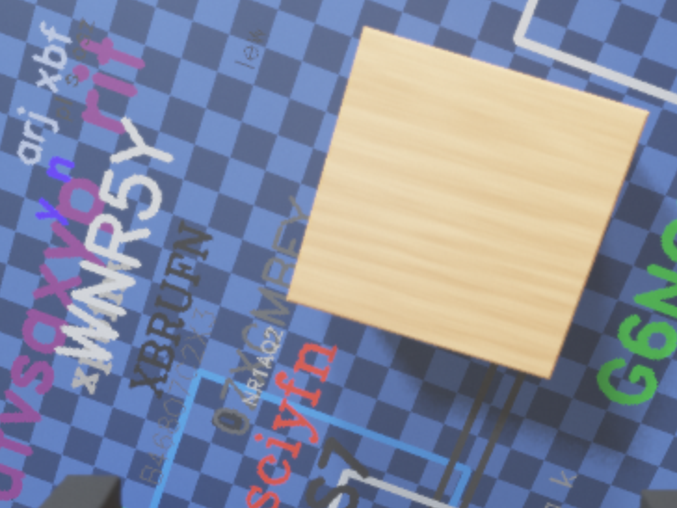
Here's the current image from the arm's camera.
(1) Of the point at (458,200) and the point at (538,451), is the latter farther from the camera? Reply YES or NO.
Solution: YES
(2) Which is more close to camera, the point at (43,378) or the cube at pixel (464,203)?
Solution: cube at pixel (464,203)
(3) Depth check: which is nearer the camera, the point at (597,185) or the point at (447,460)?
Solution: point at (597,185)
